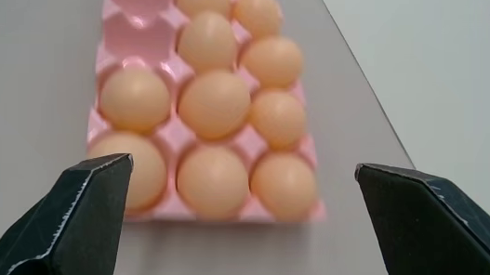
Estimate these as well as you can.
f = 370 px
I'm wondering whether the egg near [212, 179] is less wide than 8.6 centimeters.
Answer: Yes.
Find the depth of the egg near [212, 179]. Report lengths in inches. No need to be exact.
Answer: 7
